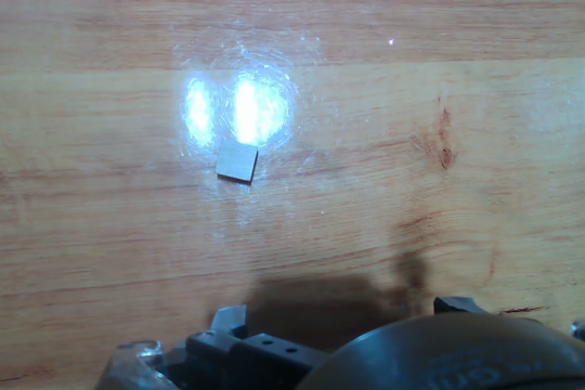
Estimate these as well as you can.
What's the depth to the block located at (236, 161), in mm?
That's 398 millimeters.
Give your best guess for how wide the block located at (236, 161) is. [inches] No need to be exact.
1 inch
